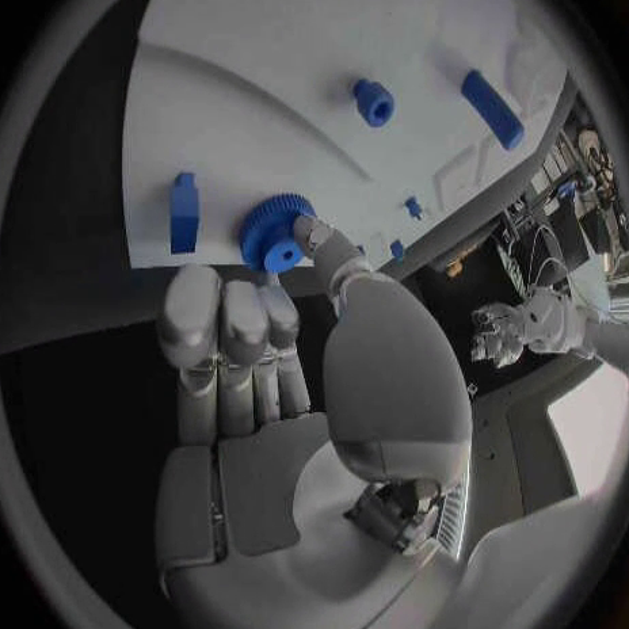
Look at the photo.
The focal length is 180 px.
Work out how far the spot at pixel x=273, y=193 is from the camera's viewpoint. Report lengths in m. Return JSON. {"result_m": 0.103}
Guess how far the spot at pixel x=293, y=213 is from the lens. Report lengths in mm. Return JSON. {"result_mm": 117}
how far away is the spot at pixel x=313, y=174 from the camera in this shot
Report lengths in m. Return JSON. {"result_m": 0.102}
